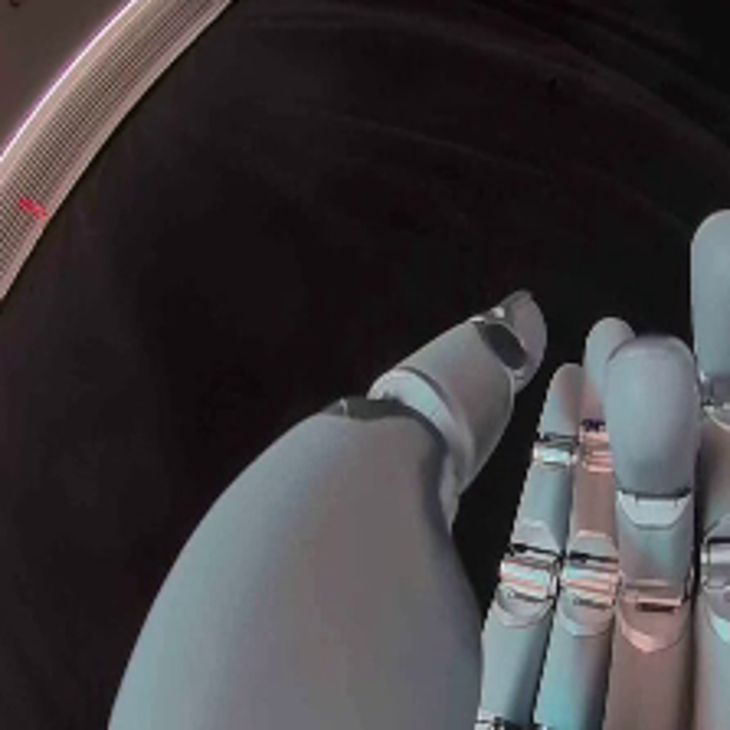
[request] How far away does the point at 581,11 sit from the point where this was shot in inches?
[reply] The depth is 29.6 inches.
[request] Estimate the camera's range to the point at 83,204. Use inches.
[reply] It's about 31.4 inches away.
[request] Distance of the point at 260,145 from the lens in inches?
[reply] About 28.3 inches.
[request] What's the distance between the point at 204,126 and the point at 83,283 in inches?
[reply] Approximately 11.7 inches.
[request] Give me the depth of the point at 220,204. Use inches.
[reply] 27.1 inches or so.
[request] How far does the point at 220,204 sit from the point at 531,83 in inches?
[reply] Just about 20.5 inches.
